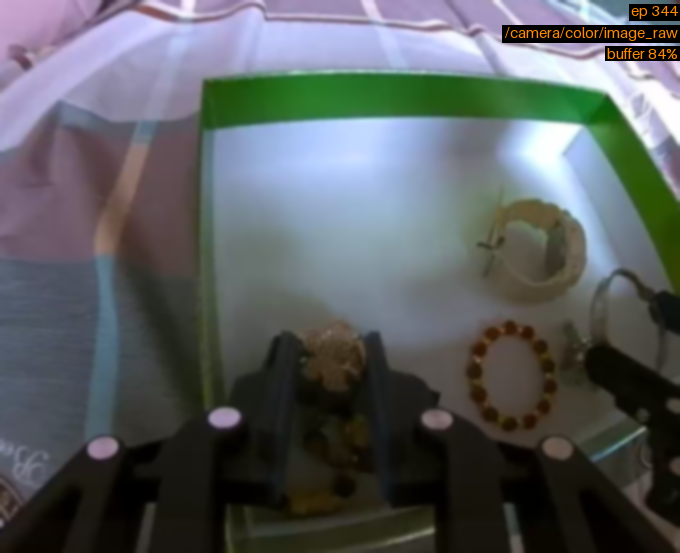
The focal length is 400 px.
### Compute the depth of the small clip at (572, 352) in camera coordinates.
20.3 centimetres

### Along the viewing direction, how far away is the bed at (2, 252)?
18.8 centimetres

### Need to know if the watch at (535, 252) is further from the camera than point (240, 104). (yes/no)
yes

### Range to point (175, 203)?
22.1 centimetres

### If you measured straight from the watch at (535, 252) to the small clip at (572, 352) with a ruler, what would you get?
7.0 centimetres

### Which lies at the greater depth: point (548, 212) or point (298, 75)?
point (548, 212)

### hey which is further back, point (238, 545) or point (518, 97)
point (518, 97)

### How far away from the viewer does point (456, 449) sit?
7.0 centimetres

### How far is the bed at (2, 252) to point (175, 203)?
12.6 centimetres

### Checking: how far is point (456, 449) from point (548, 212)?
20.1 centimetres

